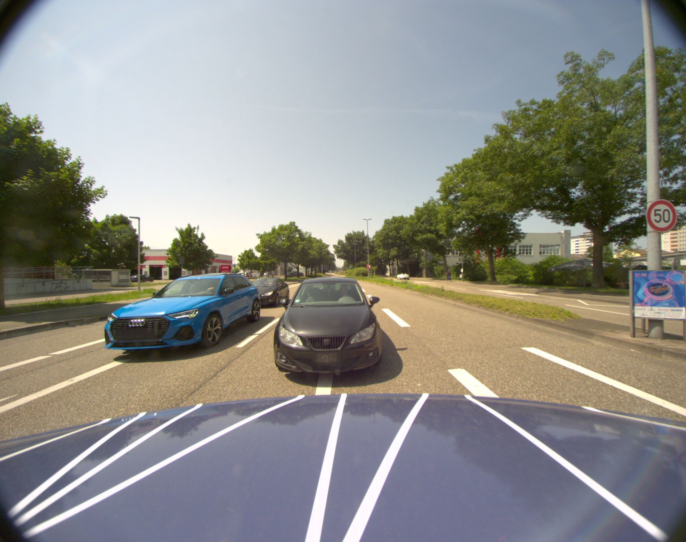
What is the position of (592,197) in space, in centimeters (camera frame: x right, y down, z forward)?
(1567, -483, 1524)

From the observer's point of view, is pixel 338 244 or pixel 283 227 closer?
pixel 283 227

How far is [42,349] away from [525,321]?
41.3 feet

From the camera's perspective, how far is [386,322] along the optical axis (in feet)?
25.5

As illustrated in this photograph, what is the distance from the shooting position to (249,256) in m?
57.1

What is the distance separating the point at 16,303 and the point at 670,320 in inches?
1177

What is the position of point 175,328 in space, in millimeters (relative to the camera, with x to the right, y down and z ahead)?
(-3096, 1001, 4418)

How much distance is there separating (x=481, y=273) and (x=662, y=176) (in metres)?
30.5

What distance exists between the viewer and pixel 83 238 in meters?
11.5

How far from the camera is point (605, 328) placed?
653cm

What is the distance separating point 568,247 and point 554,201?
242ft

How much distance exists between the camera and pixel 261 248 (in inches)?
1592

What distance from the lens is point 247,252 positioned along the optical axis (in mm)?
56568

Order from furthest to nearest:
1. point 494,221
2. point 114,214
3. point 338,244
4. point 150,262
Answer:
point 338,244
point 150,262
point 114,214
point 494,221

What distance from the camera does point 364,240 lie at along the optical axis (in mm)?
79212

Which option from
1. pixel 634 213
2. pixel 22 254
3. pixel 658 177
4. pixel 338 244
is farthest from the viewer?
pixel 338 244

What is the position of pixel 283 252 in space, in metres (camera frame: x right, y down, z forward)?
(-11.37, -4.01, 44.59)

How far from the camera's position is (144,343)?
424 cm

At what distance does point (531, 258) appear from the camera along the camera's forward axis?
230ft

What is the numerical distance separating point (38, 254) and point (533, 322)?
1771cm

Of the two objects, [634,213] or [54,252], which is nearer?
[54,252]

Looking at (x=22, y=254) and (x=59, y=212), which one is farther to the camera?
(x=59, y=212)

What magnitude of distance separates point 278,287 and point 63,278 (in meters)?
25.5
